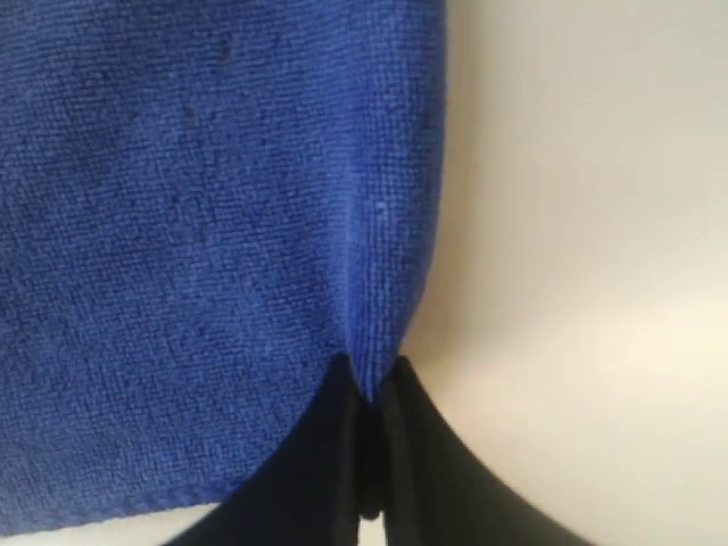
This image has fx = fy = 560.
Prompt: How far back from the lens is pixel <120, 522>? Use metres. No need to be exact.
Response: approximately 0.12 m

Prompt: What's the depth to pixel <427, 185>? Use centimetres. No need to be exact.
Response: approximately 10 cm

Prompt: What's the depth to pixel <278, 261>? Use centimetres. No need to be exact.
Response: approximately 11 cm

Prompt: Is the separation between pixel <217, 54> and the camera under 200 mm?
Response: yep

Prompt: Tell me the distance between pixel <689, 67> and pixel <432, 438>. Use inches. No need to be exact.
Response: approximately 3 in

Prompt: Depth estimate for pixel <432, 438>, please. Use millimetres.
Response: approximately 83 mm

